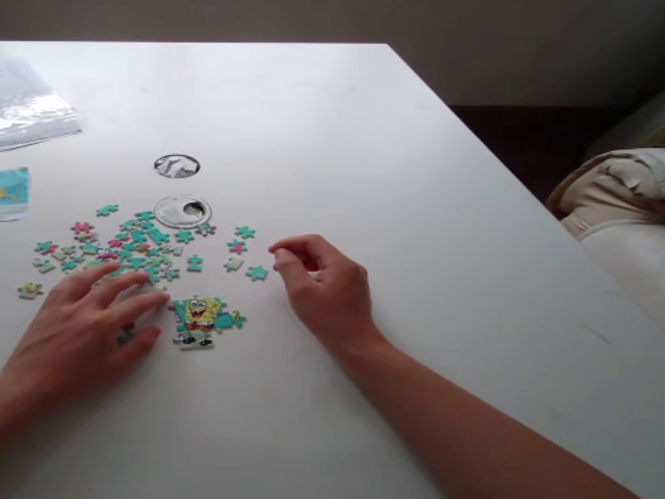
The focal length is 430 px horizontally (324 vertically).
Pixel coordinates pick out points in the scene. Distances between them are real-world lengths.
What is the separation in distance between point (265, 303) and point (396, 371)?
0.434 ft

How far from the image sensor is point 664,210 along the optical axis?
4.612 feet

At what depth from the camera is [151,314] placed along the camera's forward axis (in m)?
0.385

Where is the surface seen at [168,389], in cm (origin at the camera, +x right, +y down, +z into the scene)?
(-12.9, 14.9, 33.0)

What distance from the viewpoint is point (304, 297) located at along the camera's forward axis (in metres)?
0.377

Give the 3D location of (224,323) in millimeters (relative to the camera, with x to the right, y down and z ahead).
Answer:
(-100, 94, 400)

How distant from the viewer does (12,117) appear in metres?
0.487

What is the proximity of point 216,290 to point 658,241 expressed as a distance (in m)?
1.347

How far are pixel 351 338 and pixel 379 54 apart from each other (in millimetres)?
774

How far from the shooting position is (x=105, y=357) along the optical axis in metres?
0.305

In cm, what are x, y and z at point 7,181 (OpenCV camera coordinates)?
(-38.8, -10.8, 42.4)

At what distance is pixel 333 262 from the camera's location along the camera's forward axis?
38.9 centimetres

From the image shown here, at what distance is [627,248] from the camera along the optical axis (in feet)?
4.728

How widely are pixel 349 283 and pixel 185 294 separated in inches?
6.08

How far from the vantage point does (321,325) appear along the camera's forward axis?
0.374 meters

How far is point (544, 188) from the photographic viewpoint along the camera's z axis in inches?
108.21
